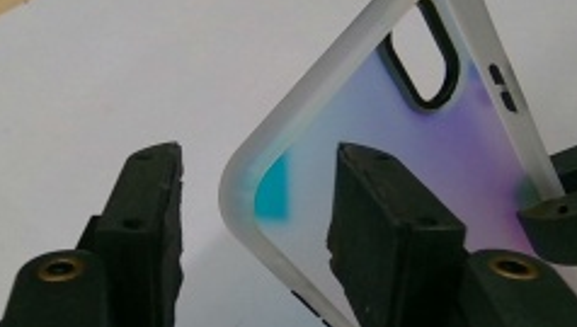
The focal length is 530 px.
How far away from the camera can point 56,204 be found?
0.271 metres

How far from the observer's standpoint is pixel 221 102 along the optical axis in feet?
1.061

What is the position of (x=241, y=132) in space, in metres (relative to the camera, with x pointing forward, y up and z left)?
(0.309, 0.018, 0.028)

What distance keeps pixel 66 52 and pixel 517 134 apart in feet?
0.988

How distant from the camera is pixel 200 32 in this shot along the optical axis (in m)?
0.367

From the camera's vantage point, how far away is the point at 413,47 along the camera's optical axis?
1.183 ft

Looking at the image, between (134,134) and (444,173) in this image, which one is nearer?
(444,173)

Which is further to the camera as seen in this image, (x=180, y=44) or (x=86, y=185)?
(x=180, y=44)

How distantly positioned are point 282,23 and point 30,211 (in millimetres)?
211

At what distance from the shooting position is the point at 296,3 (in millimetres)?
390

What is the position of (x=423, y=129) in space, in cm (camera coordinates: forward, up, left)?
(13.0, 0.8, -3.1)

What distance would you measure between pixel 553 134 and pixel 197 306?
22.1 centimetres

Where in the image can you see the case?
(440, 153)

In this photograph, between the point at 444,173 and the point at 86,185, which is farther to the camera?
the point at 86,185

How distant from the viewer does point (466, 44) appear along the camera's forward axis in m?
0.132

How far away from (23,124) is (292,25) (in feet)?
0.627

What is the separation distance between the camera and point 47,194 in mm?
275

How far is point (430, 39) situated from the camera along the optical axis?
0.367 meters
